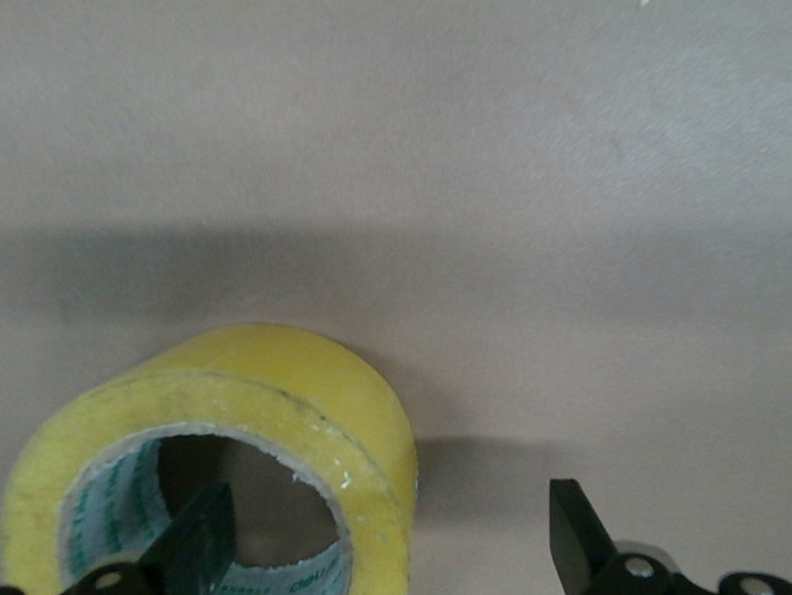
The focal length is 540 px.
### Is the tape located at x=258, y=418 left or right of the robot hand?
Left.

